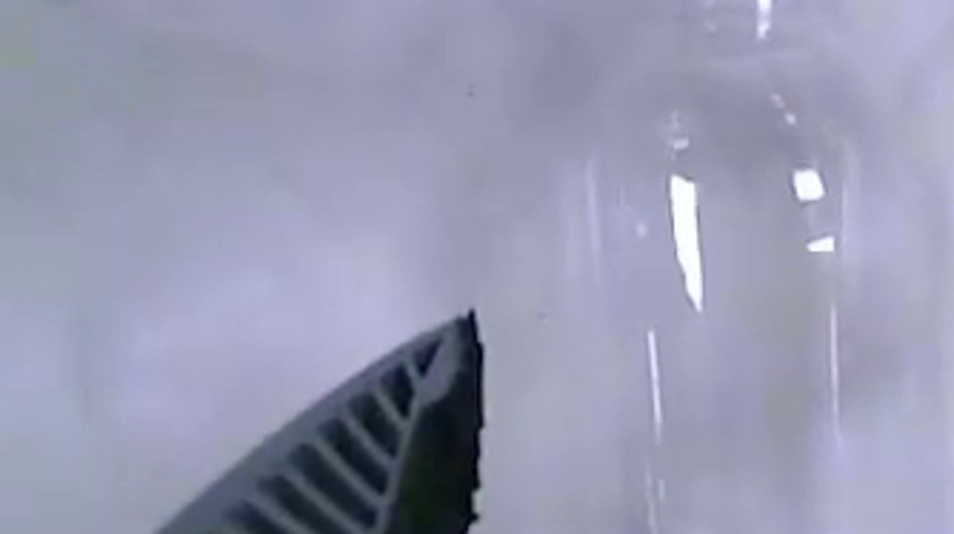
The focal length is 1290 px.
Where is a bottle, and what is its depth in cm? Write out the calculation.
Location: (758, 429)
Edges: (572, 371), (920, 361)
Size in pixels = √((920 − 572)² + (371 − 361)²) = 348 px
True size ≈ 4.5 cm
Distance from the camera = focal length × true size ÷ size in pixels = 1290 × 4.5 ÷ 348 = 16.7 cm
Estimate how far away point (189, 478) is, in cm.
16.9
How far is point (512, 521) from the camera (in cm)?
17.1
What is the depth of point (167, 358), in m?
0.17
